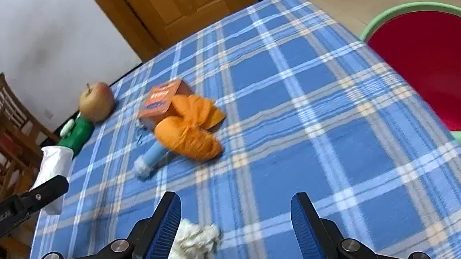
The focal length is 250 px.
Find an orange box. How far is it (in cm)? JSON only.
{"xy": [157, 107], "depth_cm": 23.9}
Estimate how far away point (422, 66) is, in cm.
31.2
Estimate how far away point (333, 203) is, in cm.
15.1
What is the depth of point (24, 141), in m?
1.183
